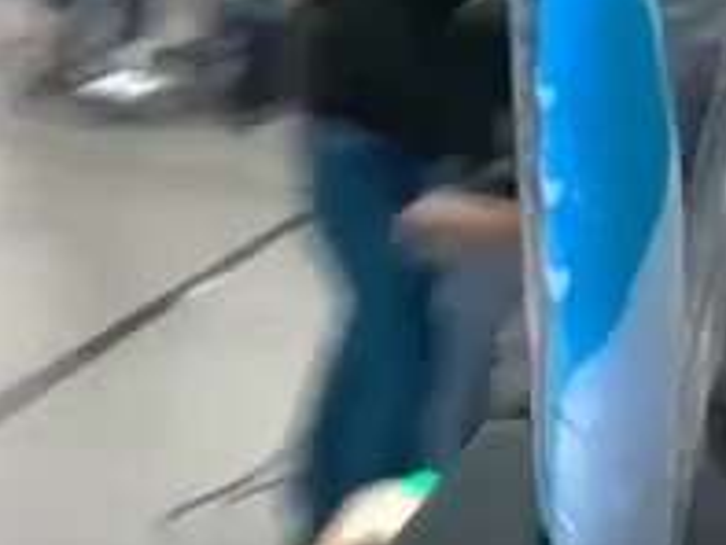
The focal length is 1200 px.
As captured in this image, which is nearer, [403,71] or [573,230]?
[573,230]

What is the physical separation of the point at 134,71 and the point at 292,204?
1399 mm

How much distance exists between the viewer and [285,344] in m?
3.583

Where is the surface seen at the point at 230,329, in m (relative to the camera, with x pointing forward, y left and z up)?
(3.679, 0.393, -0.175)

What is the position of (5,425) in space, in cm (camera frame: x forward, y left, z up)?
(288.1, 83.2, -36.1)

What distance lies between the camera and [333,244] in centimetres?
198.2

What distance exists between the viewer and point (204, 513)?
2.573 metres

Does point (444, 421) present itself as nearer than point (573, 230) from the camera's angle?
No

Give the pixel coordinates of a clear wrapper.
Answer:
[598, 178]

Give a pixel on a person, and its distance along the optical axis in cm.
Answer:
[385,104], 186.2 cm

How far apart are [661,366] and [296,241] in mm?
4490

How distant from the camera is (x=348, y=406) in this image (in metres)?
2.113

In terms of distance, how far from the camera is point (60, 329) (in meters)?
3.525

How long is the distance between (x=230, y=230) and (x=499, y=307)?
3049mm

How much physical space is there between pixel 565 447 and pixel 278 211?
482.9 cm

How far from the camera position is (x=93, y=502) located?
2.571 meters

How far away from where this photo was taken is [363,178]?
6.231 feet

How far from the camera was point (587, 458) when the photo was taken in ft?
0.256
